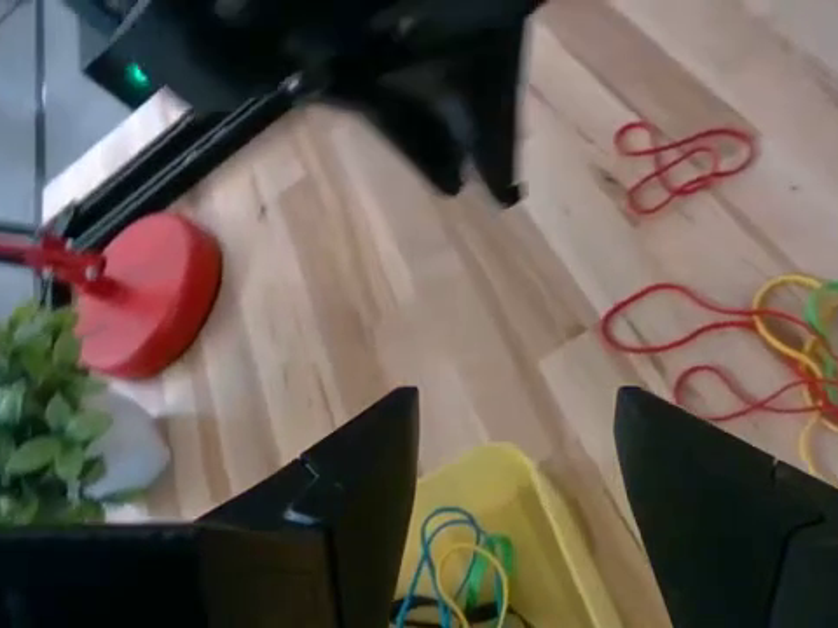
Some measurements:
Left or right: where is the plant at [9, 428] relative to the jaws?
Measured against the claw, the plant at [9, 428] lies left.
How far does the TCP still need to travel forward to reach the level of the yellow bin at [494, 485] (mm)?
Counting only the direction the gripper points, the yellow bin at [494, 485] is ahead of the jaw tips by 139 millimeters.
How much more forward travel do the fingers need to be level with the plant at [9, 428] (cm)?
Measured along the approach axis, the fingertips are short of the plant at [9, 428] by 17 centimeters.
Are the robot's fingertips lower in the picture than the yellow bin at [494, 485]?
No.
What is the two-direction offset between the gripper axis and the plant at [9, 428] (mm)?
The alignment correction needed for the plant at [9, 428] in the gripper's own frame is 269 millimeters left and 107 millimeters down.
